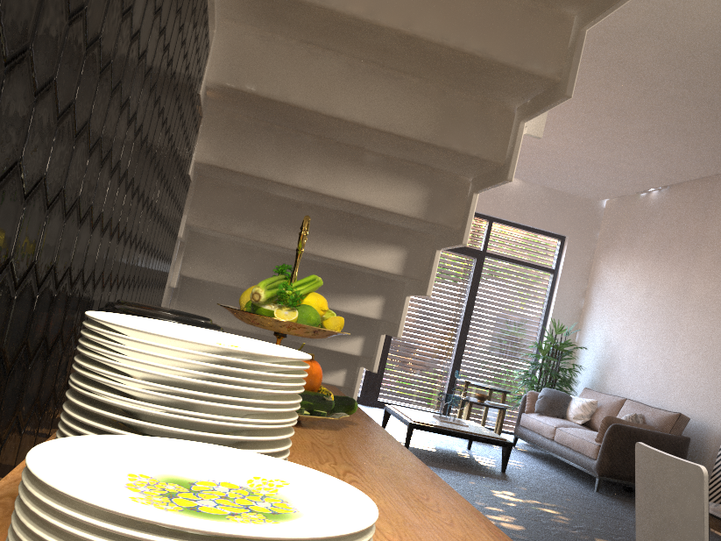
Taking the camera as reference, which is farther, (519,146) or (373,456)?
(519,146)

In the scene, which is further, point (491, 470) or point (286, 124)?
point (491, 470)

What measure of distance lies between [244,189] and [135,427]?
202 centimetres

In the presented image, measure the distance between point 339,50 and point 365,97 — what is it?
142 millimetres

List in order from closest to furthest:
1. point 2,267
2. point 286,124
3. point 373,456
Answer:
point 2,267
point 373,456
point 286,124

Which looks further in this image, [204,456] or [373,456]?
[373,456]

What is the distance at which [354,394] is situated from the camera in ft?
11.7

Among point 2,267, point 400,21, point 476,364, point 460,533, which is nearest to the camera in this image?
point 2,267

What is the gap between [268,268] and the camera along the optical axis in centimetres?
298

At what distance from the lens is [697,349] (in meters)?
8.06

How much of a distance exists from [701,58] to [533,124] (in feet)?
12.6

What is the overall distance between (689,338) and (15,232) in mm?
8574

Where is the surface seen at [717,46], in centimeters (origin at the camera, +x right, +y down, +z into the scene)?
(239, -149, 516)

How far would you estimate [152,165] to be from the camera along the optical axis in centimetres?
141

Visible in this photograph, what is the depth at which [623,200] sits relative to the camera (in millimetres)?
10488

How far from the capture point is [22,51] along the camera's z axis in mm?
544

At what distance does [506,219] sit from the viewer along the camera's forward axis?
10.7m

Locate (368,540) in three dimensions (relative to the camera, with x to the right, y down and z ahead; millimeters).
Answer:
(5, 163, 462)

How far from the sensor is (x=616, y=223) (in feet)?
34.5

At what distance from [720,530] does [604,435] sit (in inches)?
189

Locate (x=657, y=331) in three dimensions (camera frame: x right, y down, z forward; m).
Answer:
(3.46, 0.71, 8.89)

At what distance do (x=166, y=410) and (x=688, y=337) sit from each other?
8.50m

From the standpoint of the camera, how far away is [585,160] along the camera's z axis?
8.71m
